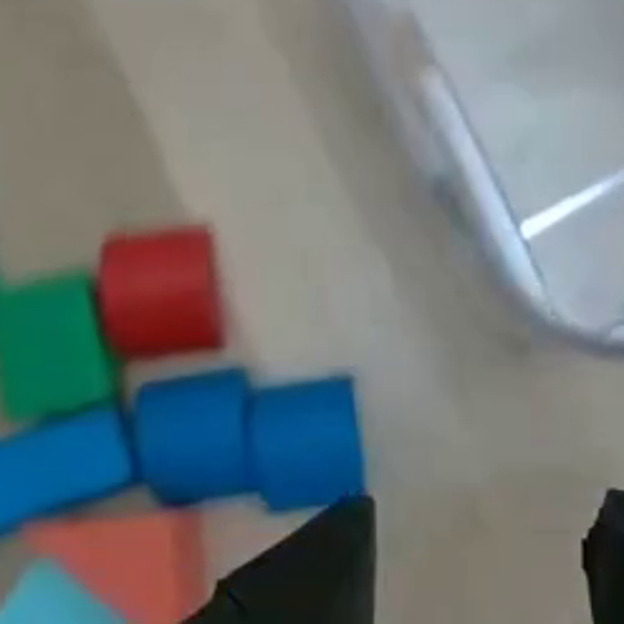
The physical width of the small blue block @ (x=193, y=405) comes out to 3 centimeters.
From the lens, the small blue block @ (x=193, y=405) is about 23 centimeters away.
